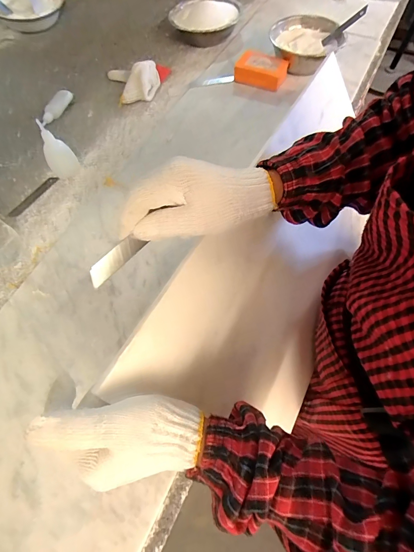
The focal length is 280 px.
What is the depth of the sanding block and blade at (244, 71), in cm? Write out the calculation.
Opposite edges: (204, 80), (280, 86)
True size ≈ 15.3 cm
Apparent size = sqrt((280 - 204)^2 + (86 - 80)^2) = 76 px
Depth = focal length * true size / apparent size = 280 * 15.3 / 76 = 56.4 cm
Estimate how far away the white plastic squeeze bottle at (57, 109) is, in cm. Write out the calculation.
Opposite edges: (69, 91), (43, 124)
True size ≈ 8.4 cm
Apparent size = sqrt((69 - 43)^2 + (124 - 91)^2) = 42 px
Depth = focal length * true size / apparent size = 280 * 8.4 / 42 = 56.0 cm
